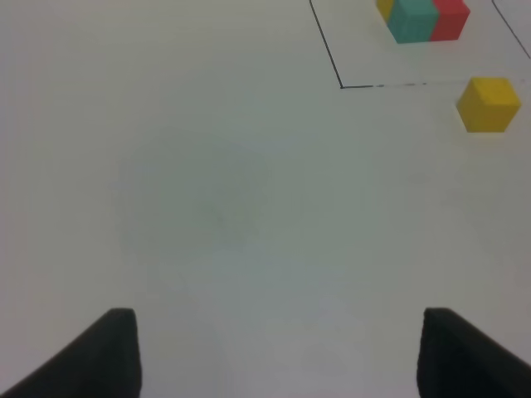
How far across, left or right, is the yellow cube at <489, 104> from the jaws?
20.5 cm right

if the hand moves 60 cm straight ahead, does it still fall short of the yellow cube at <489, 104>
No

